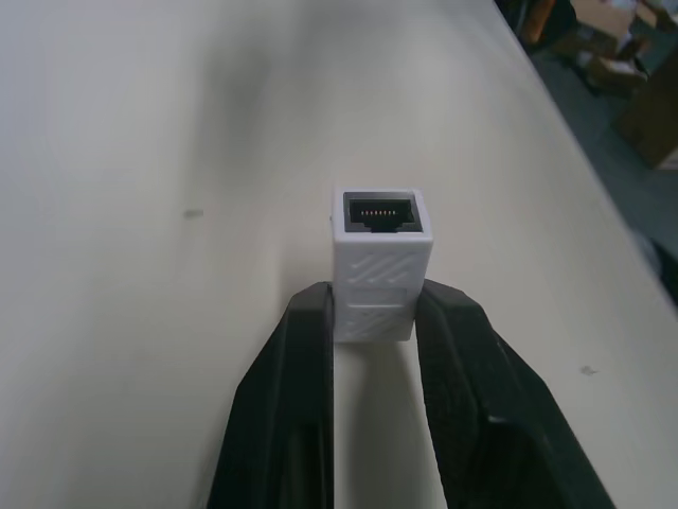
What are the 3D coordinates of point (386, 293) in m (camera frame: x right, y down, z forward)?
(0.010, 0.008, 0.092)

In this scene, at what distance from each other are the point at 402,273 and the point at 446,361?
2.3 cm

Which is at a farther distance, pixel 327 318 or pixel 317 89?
pixel 317 89

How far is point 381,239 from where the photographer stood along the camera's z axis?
0.082 meters

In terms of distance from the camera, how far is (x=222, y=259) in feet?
0.412

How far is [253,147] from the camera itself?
161mm

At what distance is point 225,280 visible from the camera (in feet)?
0.398

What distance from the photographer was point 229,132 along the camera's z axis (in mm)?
164

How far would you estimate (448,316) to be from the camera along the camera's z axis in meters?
0.075

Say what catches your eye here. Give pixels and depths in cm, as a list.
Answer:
- white coupler (376,260): 8.5 cm

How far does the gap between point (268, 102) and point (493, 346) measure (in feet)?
0.494

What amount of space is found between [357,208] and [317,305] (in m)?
0.025

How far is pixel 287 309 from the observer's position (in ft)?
0.261

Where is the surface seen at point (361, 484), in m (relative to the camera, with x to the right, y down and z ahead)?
(0.005, 0.050, 0.090)

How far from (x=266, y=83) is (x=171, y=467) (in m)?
0.159

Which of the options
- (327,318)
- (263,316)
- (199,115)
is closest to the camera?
(327,318)

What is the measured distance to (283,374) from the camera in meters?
0.066

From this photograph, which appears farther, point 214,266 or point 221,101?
point 221,101
